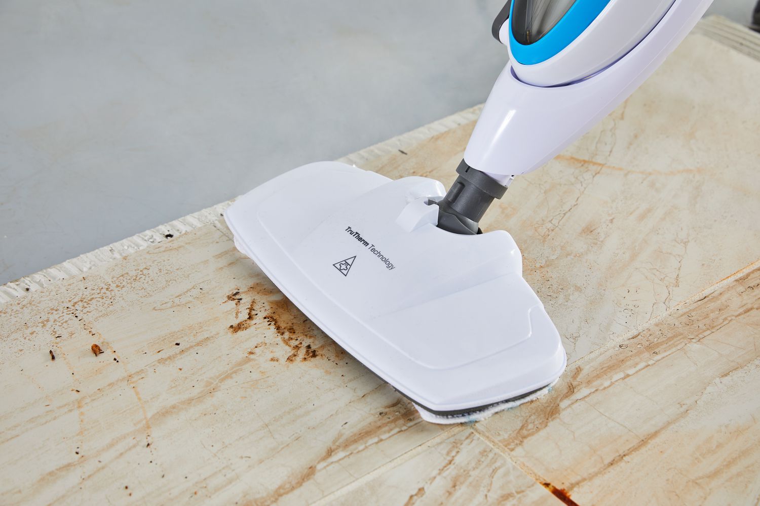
Prompt: Quick question, how long is the steam mop head?
Response: 27.7 cm

Prompt: what depth is the gray connector nozzle at
Response: 86.6 cm

